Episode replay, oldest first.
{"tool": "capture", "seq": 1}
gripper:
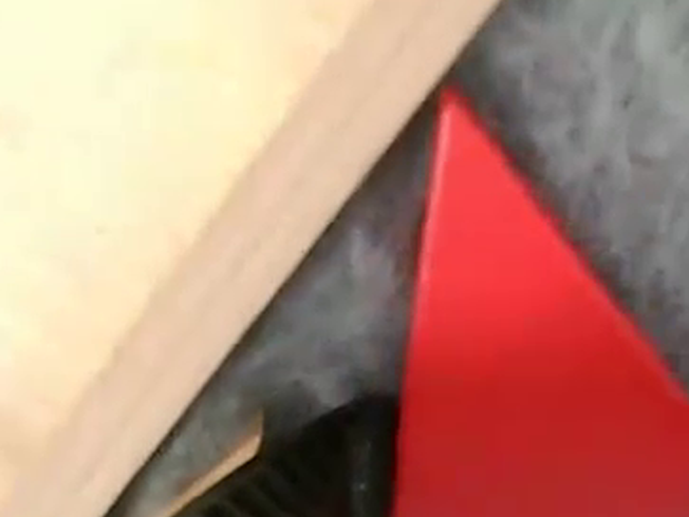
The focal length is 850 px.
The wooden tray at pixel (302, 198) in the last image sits 10 centimetres from the camera.
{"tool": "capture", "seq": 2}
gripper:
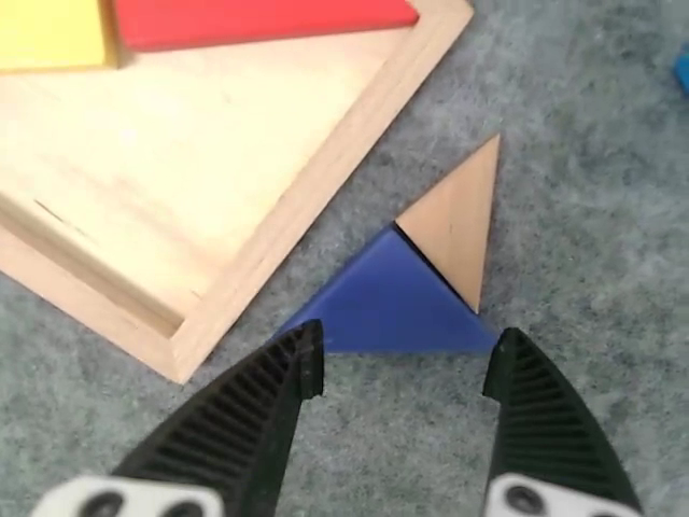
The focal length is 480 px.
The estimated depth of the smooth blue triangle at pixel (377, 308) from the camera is 13 centimetres.
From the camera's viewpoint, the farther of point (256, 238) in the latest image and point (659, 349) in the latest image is point (659, 349) in the latest image.
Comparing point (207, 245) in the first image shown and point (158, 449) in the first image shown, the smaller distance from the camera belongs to point (207, 245) in the first image shown.
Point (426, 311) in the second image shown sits 13 centimetres from the camera.
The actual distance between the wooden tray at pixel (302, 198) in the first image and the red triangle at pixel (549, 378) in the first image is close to 4 centimetres.
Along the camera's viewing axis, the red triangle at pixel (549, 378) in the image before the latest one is 10 centimetres out.
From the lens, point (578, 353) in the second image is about 15 centimetres away.
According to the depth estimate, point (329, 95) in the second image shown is 12 centimetres from the camera.
